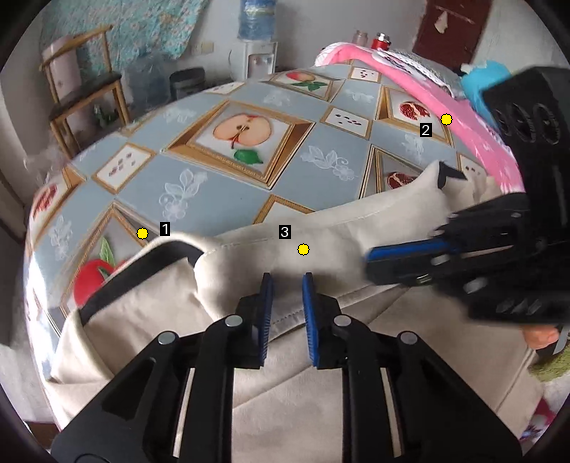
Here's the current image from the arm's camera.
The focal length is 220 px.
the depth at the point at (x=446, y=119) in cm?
The camera is 32.3 centimetres from the point at (x=446, y=119).

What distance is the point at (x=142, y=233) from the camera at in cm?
Around 14.9 centimetres.

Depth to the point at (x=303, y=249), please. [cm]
Close to 12.6 centimetres.

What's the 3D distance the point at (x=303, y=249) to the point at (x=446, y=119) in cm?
The distance is about 44.6 centimetres.

